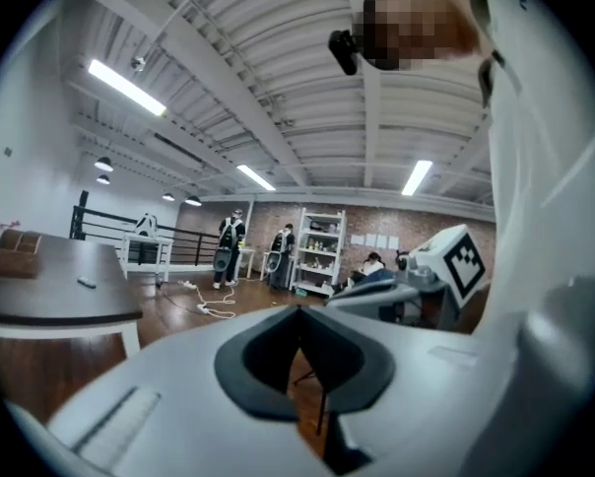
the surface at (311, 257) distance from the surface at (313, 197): 174 cm
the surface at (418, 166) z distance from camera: 158 cm
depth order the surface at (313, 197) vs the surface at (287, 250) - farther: the surface at (313, 197)
